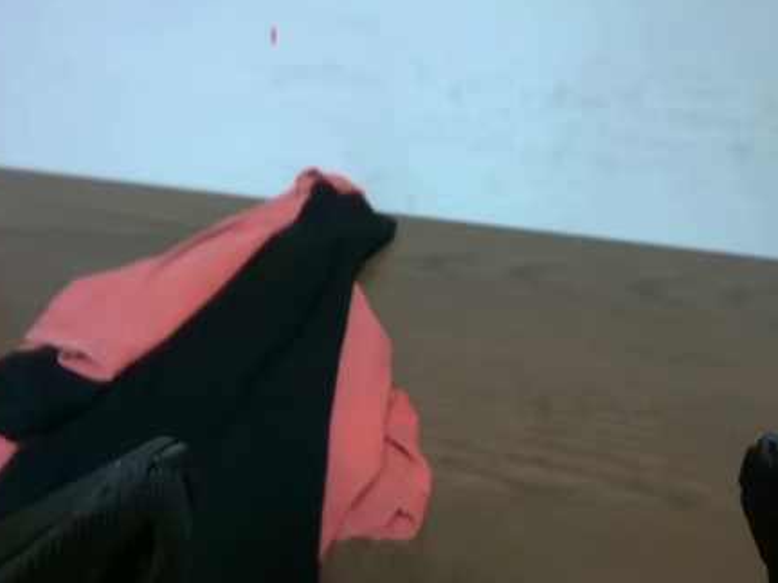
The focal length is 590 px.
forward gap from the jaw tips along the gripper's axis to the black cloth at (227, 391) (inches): 7.2
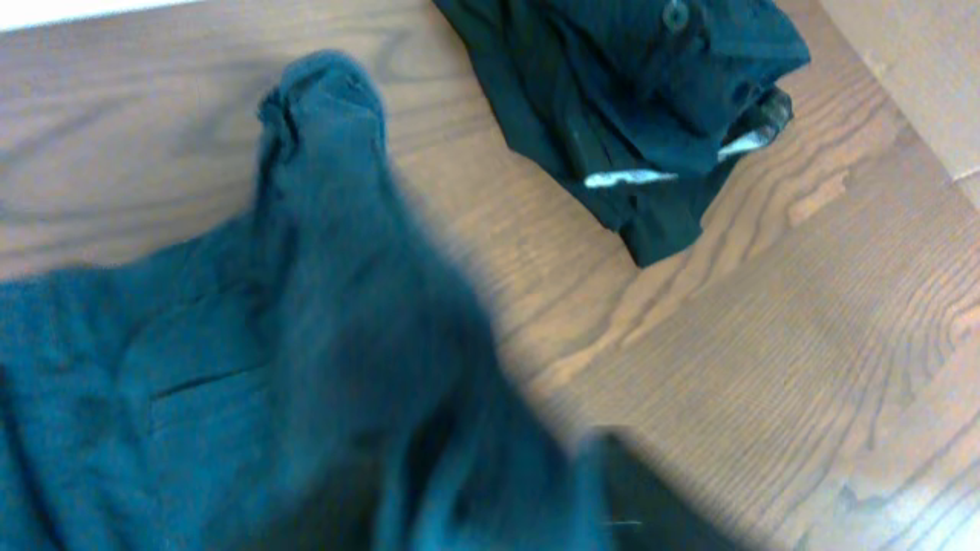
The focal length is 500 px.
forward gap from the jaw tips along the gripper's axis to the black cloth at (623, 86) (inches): 11.1
